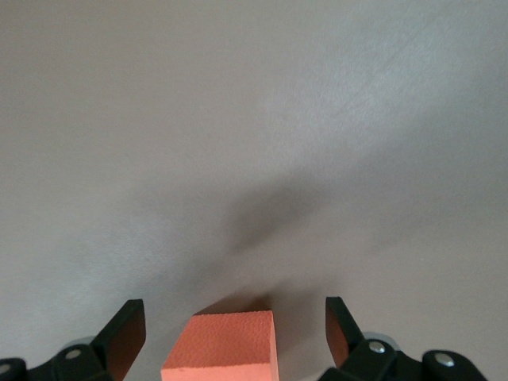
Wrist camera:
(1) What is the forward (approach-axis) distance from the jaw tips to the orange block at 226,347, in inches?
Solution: Approximately 0.5 in.
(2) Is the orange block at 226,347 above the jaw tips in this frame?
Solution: No.
